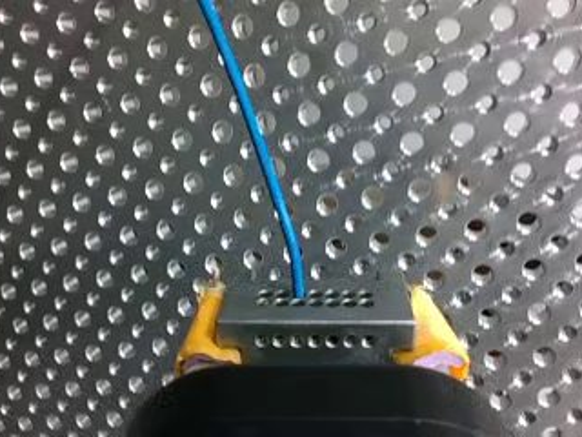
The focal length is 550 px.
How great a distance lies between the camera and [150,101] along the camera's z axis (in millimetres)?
248

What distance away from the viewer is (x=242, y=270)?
0.257 meters

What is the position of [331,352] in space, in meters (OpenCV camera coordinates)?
(0.009, 0.028, 0.114)

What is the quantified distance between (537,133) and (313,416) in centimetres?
17.4

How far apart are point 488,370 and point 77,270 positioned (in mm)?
204

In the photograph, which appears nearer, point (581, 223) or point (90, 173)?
point (581, 223)

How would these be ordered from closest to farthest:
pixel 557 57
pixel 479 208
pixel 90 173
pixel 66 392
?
pixel 557 57 → pixel 479 208 → pixel 90 173 → pixel 66 392

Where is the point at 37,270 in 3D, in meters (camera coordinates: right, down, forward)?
(-0.131, 0.027, 0.287)

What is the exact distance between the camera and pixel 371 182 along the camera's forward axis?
0.760 feet

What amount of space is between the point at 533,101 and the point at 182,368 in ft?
0.543

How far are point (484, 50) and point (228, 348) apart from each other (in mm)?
156

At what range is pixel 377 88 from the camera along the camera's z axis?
222mm

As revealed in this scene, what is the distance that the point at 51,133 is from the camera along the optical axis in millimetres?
265

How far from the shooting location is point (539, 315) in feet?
0.748

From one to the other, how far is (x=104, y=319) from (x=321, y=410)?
0.232 m

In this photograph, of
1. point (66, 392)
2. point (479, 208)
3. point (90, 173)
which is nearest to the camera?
point (479, 208)

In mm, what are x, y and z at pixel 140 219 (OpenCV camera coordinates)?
(-72, 1, 265)

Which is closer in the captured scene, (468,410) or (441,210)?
(468,410)

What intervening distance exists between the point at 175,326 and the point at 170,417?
0.674 feet

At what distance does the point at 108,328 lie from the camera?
0.285m

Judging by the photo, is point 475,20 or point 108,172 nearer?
point 475,20

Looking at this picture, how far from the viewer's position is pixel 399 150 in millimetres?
225

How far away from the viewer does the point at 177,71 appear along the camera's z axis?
242 millimetres
